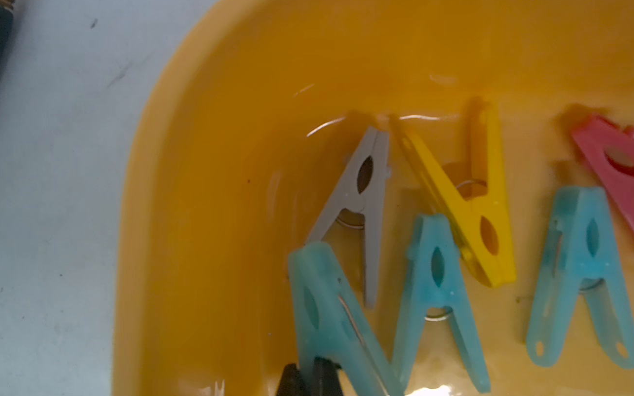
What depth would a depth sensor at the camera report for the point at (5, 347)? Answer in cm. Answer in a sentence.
The camera sees the point at (5, 347) at a depth of 11.8 cm.
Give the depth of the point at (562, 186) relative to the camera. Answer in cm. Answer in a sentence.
The z-distance from the camera to the point at (562, 186) is 11.6 cm.
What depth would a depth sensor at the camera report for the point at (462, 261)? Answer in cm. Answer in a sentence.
In this image, the depth of the point at (462, 261) is roughly 11.1 cm.
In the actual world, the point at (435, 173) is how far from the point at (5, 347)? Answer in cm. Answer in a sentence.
A string stretched from the point at (435, 173) to the point at (5, 347) would measure 16.6 cm.
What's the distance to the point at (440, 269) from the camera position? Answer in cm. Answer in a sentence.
Seen from the camera, the point at (440, 269) lies at a depth of 11.0 cm.
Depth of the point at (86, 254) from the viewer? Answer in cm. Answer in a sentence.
From where the picture was taken, the point at (86, 254) is about 11.7 cm away.
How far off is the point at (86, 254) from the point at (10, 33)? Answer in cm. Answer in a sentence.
Taking depth into account, the point at (10, 33) and the point at (86, 254) are 8.2 cm apart.
